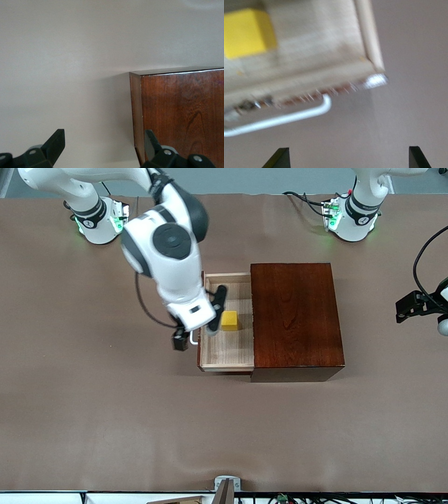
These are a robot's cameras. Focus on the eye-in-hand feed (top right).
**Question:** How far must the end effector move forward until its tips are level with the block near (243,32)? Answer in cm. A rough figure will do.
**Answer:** 9 cm

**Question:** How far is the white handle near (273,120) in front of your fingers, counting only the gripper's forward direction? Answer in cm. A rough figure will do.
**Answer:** 25 cm

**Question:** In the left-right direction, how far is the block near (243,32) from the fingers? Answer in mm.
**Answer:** left: 130 mm

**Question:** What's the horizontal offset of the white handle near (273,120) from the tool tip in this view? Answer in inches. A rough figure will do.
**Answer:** left: 7 in

